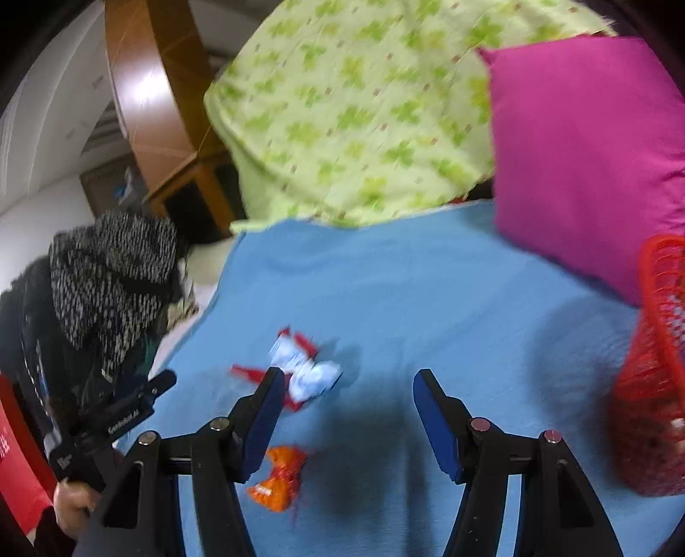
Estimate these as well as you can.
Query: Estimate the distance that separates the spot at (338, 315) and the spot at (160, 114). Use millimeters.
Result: About 1153 mm
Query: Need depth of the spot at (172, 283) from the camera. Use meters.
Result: About 0.705 m
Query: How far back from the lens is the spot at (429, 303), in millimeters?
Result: About 346 mm
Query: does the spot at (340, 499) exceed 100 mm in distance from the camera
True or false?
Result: True
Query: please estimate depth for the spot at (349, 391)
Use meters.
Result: About 0.279 m
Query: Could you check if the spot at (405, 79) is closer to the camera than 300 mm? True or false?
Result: False
